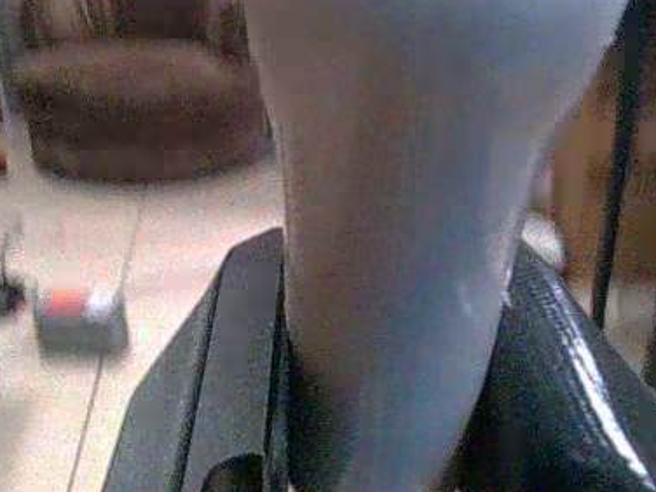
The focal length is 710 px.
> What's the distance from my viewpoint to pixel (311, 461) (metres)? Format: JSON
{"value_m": 0.076}
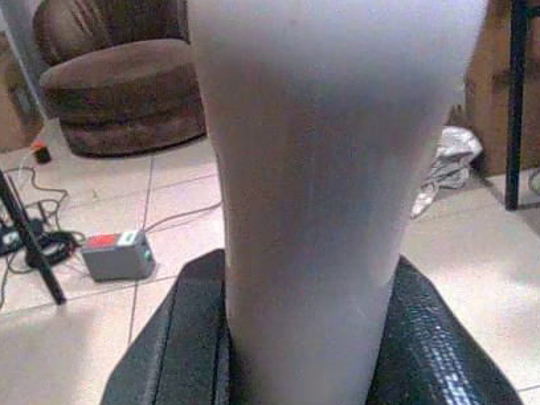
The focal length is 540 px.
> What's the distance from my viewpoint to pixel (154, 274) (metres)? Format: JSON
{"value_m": 1.285}
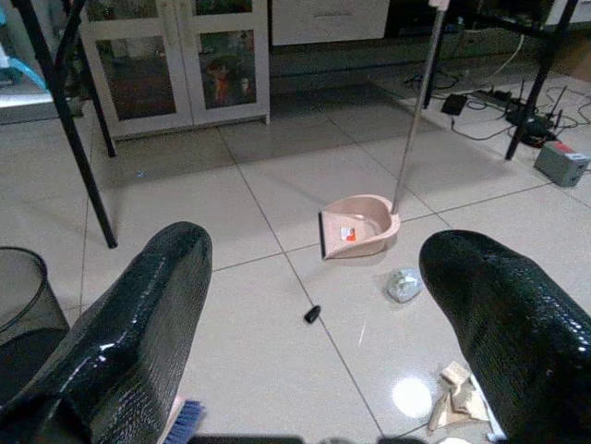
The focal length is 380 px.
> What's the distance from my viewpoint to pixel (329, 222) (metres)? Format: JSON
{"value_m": 1.156}
